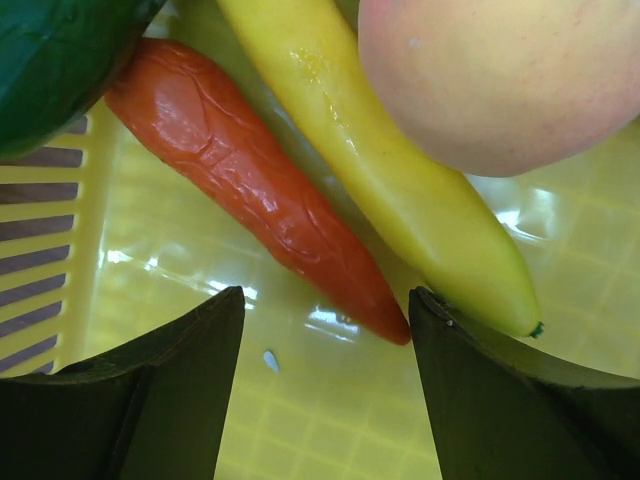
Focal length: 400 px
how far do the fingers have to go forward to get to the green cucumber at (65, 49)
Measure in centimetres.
around 2.0 cm
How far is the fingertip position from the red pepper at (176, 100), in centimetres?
around 8.4 cm
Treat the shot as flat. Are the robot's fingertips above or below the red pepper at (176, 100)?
below
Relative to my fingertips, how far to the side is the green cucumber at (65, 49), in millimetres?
left: 65 mm
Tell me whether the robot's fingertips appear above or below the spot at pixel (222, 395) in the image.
above
